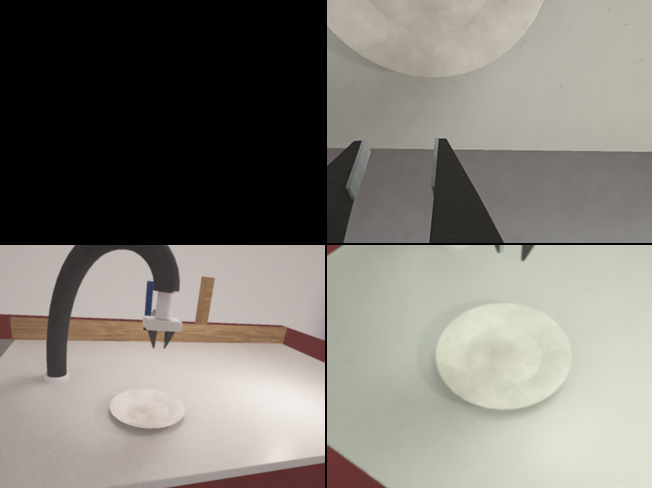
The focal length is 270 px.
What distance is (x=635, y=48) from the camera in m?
0.349

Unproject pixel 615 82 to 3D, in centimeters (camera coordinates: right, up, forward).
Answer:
(17.2, 5.6, 38.6)

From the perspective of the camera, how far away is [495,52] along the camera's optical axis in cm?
31.7

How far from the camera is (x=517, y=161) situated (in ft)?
2.413

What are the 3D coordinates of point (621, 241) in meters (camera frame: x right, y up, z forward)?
(0.269, -0.244, 0.614)

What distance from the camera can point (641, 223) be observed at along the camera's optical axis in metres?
0.646

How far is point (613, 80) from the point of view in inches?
15.13

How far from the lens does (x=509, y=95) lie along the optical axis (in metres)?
0.392

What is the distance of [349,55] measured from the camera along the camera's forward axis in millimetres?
326

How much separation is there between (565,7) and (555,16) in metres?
0.014

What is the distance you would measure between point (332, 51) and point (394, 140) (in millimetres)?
177

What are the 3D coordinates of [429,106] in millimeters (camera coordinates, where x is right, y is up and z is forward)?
(-91, 22, 398)

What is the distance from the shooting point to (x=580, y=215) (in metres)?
0.646

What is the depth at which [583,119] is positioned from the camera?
0.436 m
